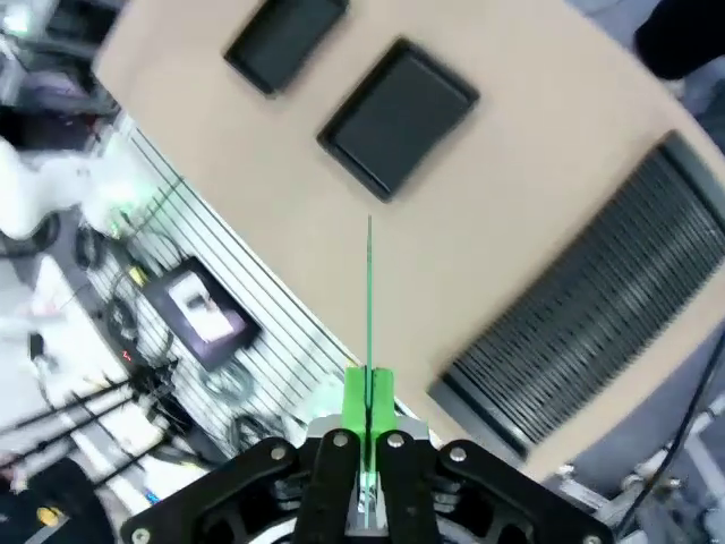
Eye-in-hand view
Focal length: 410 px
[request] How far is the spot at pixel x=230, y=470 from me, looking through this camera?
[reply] Close to 8.9 centimetres.
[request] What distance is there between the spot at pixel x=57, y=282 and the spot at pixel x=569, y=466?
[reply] It's about 198.2 centimetres.
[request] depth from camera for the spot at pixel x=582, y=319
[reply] Its depth is about 46.8 centimetres.
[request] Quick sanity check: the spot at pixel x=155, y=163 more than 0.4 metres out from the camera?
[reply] yep
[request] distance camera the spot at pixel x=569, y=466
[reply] 138.7 centimetres, roughly.
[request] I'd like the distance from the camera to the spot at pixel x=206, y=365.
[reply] Estimated at 74.0 centimetres.
